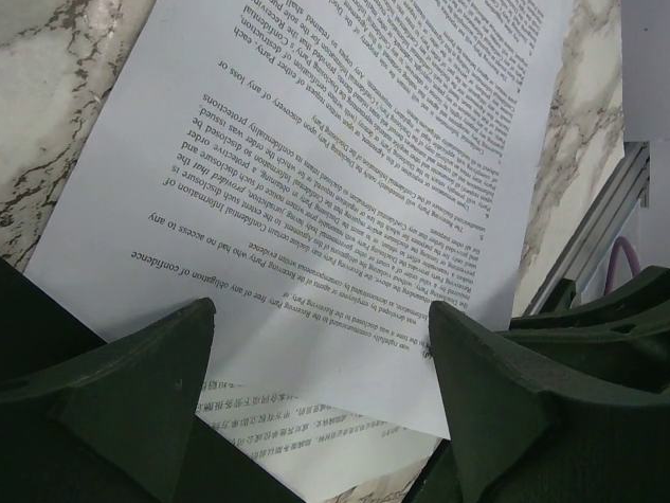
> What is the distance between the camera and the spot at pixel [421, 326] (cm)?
24.6 cm from the camera.
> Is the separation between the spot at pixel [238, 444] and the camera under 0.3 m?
Yes
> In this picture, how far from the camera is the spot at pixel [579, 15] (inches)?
About 12.2 in from the camera.
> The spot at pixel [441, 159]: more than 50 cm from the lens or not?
No
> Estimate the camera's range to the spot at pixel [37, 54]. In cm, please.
The depth is 10.8 cm.
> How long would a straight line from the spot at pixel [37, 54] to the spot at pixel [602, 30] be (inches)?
About 15.9 in apart.
